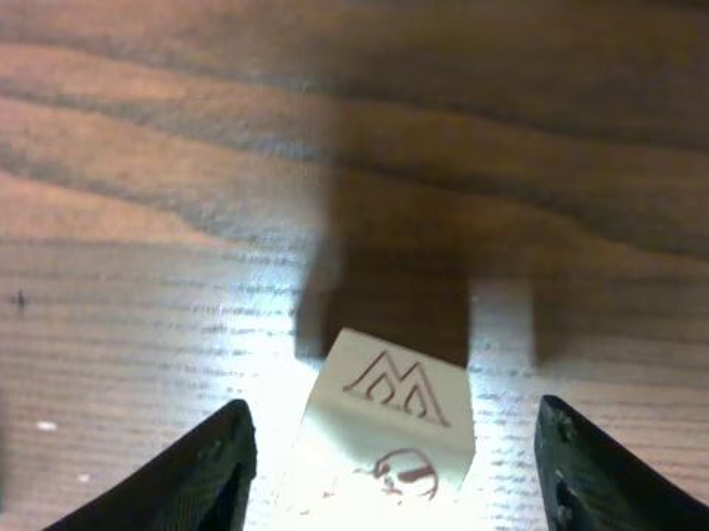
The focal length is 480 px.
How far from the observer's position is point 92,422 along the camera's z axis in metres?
0.132

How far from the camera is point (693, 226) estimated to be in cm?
9.3

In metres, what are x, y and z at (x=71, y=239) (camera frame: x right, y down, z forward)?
(-0.067, -0.006, 0.118)

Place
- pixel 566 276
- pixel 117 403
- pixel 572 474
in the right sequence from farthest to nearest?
1. pixel 117 403
2. pixel 566 276
3. pixel 572 474

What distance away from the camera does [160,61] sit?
4.08 inches

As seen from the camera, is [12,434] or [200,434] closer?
[200,434]

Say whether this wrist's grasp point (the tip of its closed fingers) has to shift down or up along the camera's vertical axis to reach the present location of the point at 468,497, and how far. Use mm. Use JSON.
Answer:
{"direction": "down", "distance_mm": 24}

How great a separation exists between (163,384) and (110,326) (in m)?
0.019

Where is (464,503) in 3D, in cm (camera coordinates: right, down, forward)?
(2.8, 6.0, 11.9)

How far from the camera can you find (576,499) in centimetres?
7.4

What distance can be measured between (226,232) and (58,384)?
0.065m

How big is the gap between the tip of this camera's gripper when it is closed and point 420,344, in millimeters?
24

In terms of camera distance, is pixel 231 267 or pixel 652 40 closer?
pixel 652 40

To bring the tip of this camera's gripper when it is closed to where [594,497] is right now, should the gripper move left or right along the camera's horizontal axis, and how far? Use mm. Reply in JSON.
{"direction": "right", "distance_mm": 29}

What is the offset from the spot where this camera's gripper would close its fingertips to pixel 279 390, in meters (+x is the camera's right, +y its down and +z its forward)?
(-0.024, -0.004, 0.025)

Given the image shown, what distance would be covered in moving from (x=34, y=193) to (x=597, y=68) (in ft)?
0.416

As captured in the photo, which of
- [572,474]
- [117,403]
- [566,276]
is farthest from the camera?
[117,403]

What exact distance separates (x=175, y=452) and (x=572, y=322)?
0.082 metres

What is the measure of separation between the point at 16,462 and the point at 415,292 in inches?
4.86

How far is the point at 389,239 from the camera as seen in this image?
10.5 centimetres

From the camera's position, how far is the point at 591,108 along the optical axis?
91 millimetres

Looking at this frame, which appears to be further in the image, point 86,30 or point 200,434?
point 86,30

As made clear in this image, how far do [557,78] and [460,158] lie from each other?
0.024m

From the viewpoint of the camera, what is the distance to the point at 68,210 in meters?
0.116

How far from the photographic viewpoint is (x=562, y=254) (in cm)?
9.9

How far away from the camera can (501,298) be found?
10.4cm

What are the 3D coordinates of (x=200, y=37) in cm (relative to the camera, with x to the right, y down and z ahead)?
(-3.2, -4.7, 10.1)
